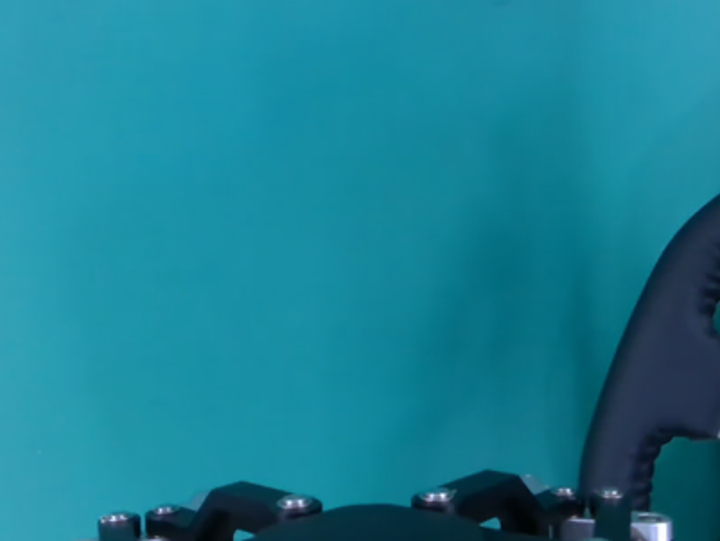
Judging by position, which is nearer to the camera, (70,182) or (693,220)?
(693,220)

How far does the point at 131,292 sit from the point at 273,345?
8.3cm

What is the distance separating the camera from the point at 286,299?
0.45 meters

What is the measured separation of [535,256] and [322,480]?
17.1cm

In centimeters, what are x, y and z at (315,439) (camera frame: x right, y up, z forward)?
(-2.5, -9.3, 44.8)

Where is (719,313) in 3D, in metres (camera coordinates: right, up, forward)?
(0.199, -0.024, 0.446)

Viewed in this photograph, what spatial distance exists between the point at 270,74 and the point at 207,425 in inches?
7.67

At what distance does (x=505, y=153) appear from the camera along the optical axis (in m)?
0.45

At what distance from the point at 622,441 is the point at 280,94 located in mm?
249

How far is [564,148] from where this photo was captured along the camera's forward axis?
1.463 feet

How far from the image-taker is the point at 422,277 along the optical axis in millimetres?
446

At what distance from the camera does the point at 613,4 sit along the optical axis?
0.45 metres

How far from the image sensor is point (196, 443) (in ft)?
1.47

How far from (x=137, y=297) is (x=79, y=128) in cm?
9.6

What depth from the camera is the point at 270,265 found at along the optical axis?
44.6 cm

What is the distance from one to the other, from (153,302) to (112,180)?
0.07 meters

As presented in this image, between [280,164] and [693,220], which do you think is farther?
[280,164]

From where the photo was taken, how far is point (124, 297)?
446 millimetres

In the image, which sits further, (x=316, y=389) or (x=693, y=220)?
(x=316, y=389)

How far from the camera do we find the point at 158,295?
44.6 centimetres

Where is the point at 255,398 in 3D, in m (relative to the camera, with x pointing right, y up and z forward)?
(-0.057, -0.070, 0.447)
